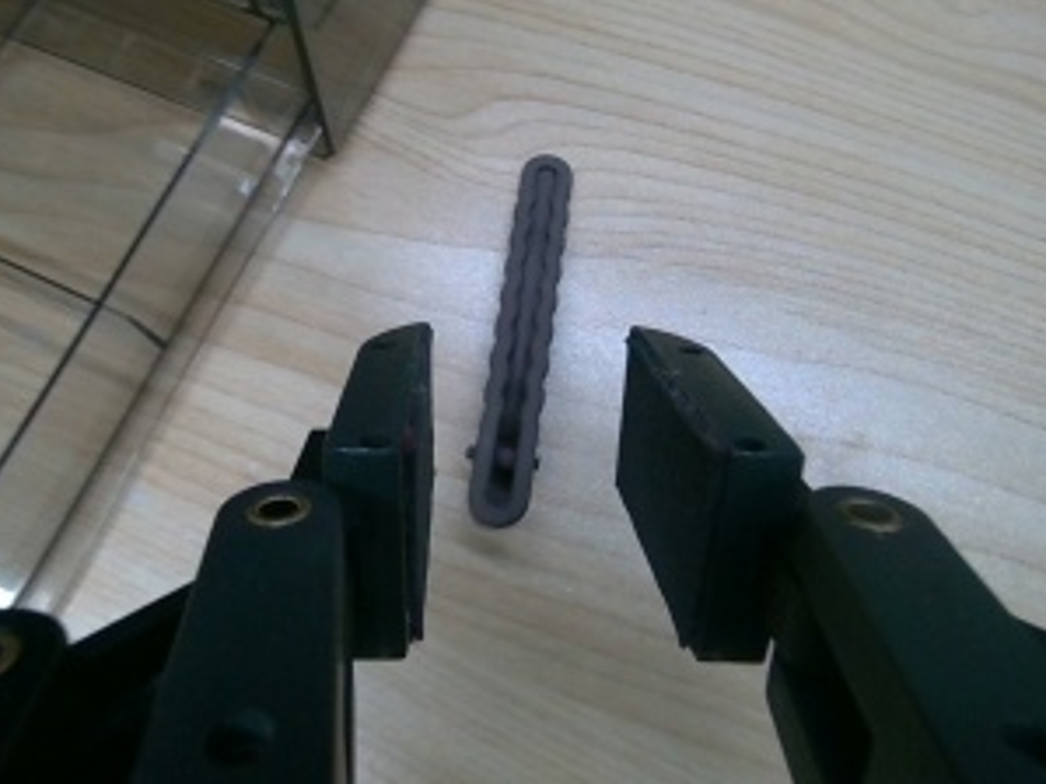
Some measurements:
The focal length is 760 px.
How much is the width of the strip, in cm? About 1.1 cm.
